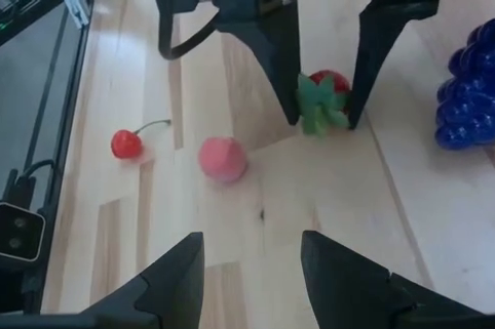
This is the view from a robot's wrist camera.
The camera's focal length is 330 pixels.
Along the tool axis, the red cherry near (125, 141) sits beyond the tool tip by 17.6 cm.
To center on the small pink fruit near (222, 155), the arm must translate left.
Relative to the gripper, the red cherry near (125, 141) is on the left.
